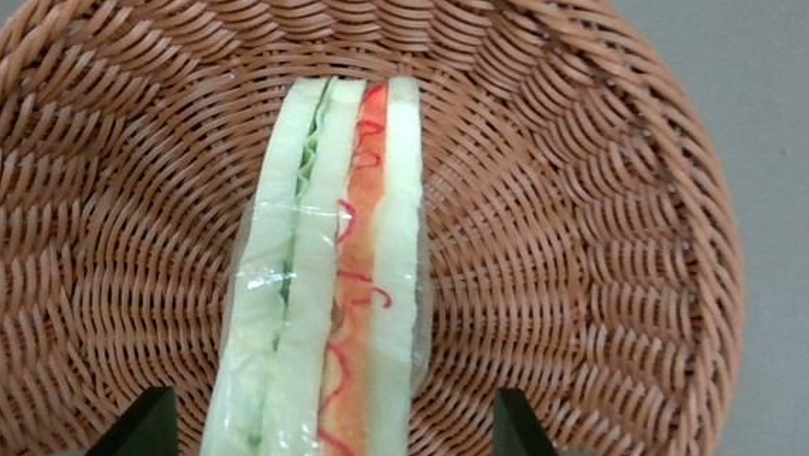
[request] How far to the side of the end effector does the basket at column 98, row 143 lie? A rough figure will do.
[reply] left by 10 cm
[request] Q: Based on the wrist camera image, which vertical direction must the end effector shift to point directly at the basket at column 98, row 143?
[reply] up
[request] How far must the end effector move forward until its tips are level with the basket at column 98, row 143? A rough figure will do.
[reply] 7 cm
